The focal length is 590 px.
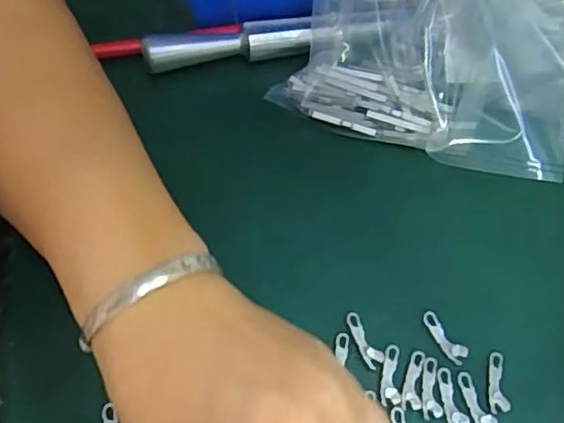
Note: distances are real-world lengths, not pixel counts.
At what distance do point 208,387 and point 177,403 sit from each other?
1.1 centimetres

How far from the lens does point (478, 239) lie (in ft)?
1.03

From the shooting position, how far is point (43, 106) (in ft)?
0.76

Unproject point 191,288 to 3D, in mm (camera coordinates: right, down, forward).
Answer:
(-31, 26, 202)

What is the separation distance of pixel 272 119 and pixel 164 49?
0.240 feet

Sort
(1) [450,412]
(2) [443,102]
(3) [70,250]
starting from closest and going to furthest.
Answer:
(3) [70,250], (1) [450,412], (2) [443,102]

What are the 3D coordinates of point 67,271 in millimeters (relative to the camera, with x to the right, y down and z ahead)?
(-77, 21, 214)

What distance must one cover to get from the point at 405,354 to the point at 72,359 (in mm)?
157

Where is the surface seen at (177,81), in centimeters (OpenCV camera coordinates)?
(-6.2, -7.7, 35.3)

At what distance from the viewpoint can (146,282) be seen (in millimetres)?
200

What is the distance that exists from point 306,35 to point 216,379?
236 millimetres

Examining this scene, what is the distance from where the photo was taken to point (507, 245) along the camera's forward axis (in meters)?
0.31

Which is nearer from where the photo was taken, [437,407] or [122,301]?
[122,301]

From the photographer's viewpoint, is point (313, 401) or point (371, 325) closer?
point (313, 401)

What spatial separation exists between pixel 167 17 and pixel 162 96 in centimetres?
6.4

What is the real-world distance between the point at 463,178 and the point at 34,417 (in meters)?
0.25

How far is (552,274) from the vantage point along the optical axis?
30.5cm

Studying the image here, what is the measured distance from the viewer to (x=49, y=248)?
0.22 metres

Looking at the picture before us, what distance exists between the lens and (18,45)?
0.24 meters

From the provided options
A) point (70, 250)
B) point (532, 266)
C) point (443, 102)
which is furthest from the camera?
point (443, 102)

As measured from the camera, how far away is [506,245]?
1.021ft

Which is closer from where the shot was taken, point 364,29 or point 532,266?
point 532,266

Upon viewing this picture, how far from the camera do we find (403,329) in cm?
28.7
